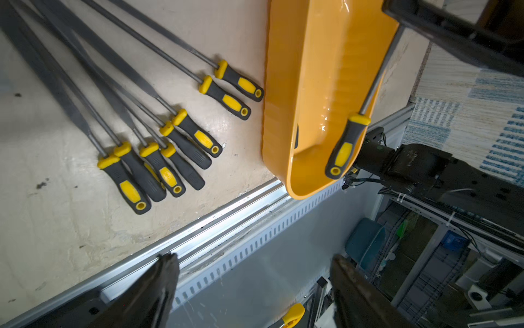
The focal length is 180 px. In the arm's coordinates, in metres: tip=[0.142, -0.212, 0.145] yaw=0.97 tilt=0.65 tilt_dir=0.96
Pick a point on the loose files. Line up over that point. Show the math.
Loose files: pixel (195, 133)
Spot straight below the gripper: (181, 166)
Error right in the picture: about 0.020 m
Error up in the picture: about 0.028 m
Picture right, in the arm's axes = (cos(yaw), sin(yaw)) = (cos(0.97), sin(0.97)) = (0.565, 0.825)
Picture up, in the arm's axes = (-sin(yaw), cos(yaw)) = (-0.825, 0.565)
Move = error right * picture right + error up * picture up = 0.020 * (0.565, 0.825) + 0.028 * (-0.825, 0.565) = (-0.012, 0.032) m
Goal = tip + move = (0.142, -0.212) + (-0.012, 0.032) = (0.130, -0.180) m
Distance to move = sqrt((-0.012)^2 + 0.032^2) = 0.034 m
Lined up to begin with (within 0.02 m)? 0.034 >= 0.02, so no
